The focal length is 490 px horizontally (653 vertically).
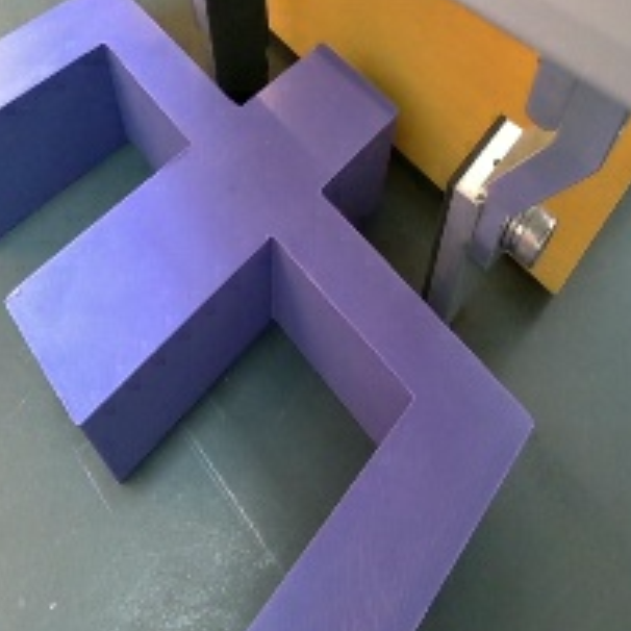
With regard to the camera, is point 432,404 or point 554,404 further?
point 554,404

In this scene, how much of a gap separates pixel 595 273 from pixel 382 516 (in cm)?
10.5

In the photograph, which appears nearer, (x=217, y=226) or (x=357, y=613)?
(x=357, y=613)

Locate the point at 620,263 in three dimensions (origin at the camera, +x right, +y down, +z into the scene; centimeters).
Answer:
(9.8, -1.2, 15.6)

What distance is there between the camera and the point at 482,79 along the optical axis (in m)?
0.127

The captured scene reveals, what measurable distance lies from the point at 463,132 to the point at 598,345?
0.201 feet

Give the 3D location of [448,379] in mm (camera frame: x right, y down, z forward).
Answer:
(28, 10, 103)

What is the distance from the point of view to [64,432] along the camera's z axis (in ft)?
0.405

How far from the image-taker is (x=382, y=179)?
0.488 feet

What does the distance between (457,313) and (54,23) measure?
0.136 m

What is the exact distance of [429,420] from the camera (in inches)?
3.92

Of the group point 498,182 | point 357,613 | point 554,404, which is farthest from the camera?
point 554,404

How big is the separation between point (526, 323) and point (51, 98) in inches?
5.75

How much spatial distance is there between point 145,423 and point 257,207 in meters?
0.046

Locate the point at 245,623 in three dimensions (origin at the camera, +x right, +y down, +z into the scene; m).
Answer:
(-0.016, 0.052, 0.110)

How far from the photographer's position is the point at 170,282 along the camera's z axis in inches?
4.25

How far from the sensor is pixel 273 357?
0.136 metres

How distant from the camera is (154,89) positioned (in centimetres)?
13.2

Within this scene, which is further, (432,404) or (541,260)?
(541,260)

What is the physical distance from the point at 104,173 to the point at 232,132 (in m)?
0.056

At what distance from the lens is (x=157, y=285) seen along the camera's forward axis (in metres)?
0.108

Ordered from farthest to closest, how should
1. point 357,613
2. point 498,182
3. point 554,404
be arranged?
1. point 554,404
2. point 498,182
3. point 357,613

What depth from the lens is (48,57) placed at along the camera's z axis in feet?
0.440
